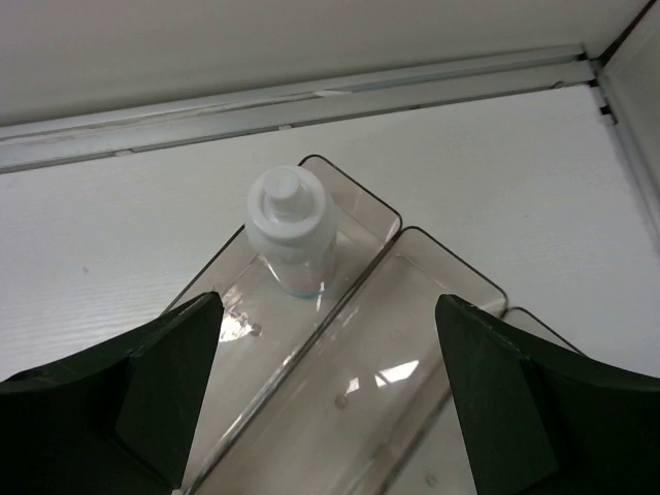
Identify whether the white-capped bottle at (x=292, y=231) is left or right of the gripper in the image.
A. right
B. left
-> B
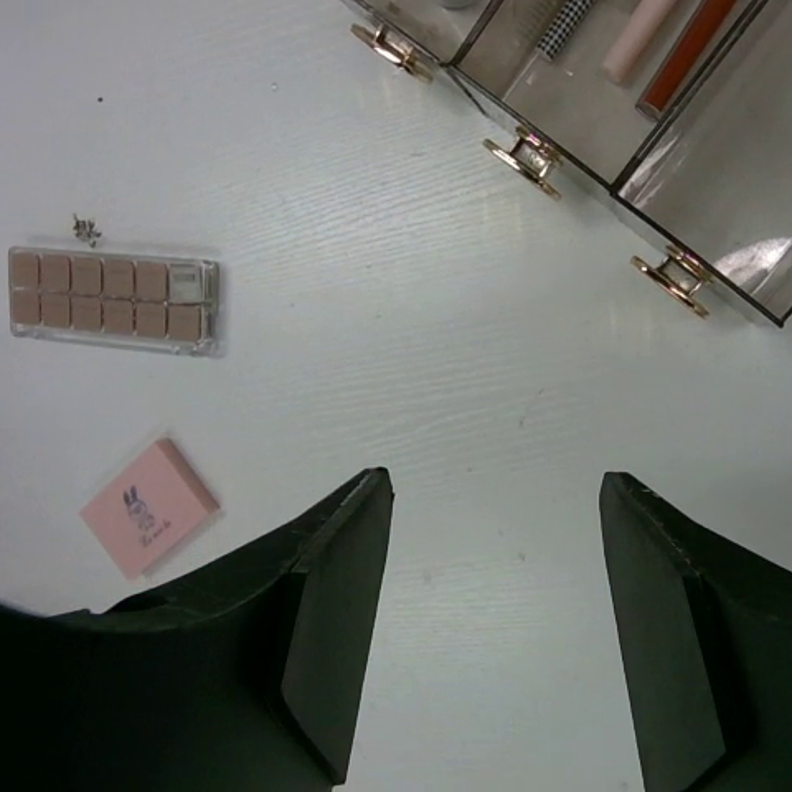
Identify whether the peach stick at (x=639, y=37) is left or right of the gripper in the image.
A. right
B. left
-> A
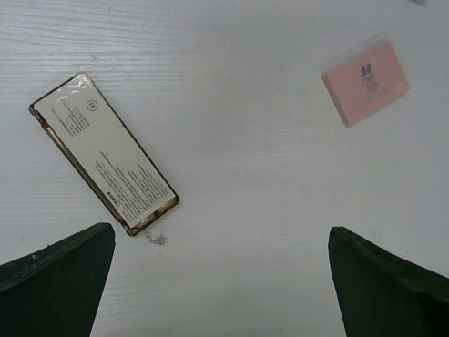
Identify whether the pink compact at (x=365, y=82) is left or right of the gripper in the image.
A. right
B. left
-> A
